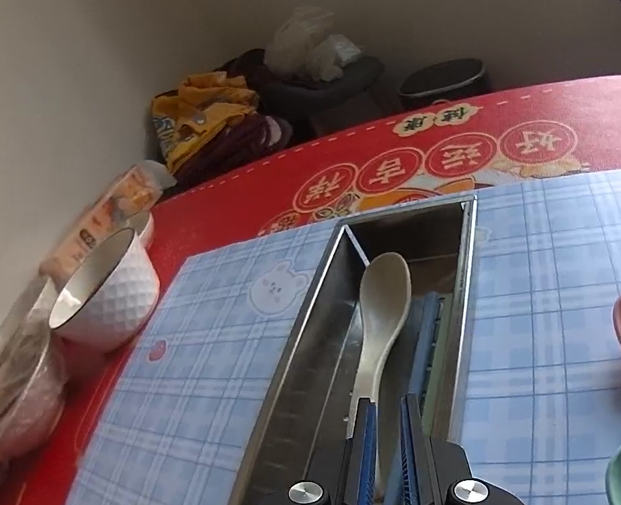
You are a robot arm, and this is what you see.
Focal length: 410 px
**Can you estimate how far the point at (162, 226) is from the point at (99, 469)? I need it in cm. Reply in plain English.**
The distance of the point at (99, 469) from the point at (162, 226) is about 41.4 centimeters.

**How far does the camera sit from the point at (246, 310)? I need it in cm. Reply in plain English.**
The camera depth at the point at (246, 310) is 33.7 centimeters.

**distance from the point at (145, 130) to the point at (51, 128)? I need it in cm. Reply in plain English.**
The point at (51, 128) lies at a distance from the point at (145, 130) of about 25.9 centimeters.

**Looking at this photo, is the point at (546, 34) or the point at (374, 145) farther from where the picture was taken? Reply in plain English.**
Seen from the camera, of the point at (546, 34) and the point at (374, 145) the further one is the point at (546, 34).

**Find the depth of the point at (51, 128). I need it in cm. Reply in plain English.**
The camera sees the point at (51, 128) at a depth of 73.6 centimeters.

